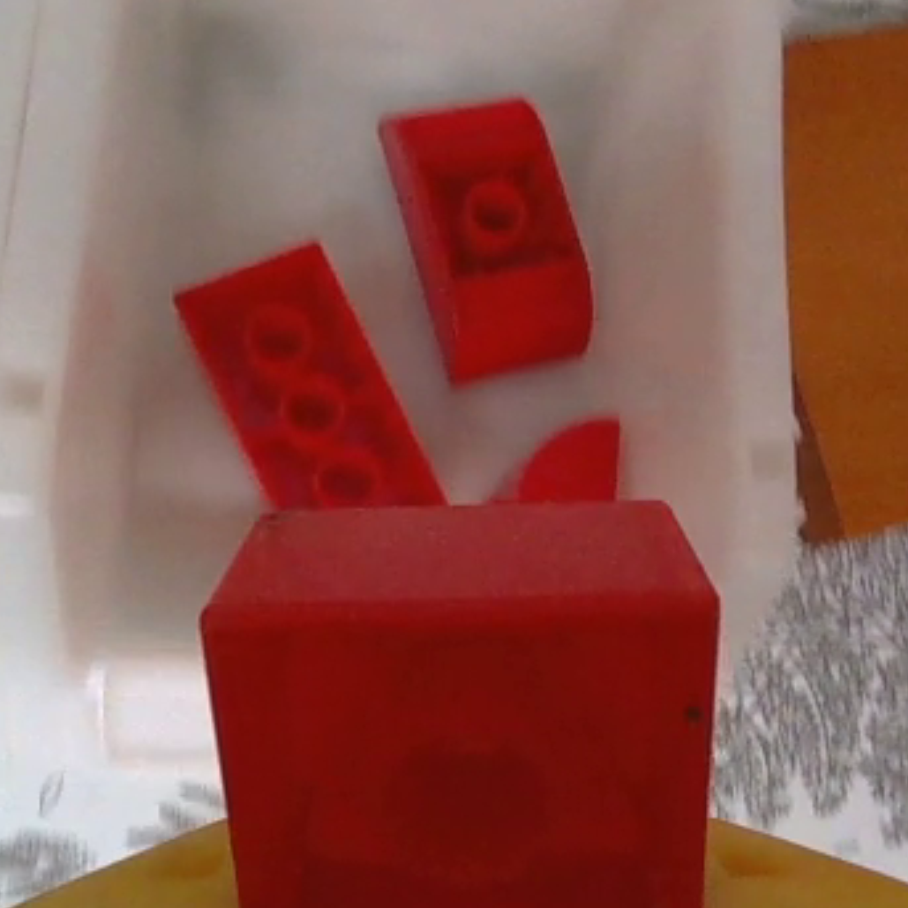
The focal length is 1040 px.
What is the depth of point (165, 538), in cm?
21.5
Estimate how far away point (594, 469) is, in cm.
20.2
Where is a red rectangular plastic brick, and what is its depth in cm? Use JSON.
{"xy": [464, 692], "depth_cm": 5.9}
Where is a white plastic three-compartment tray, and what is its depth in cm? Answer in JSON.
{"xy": [189, 27], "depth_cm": 23.3}
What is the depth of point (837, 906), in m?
0.072
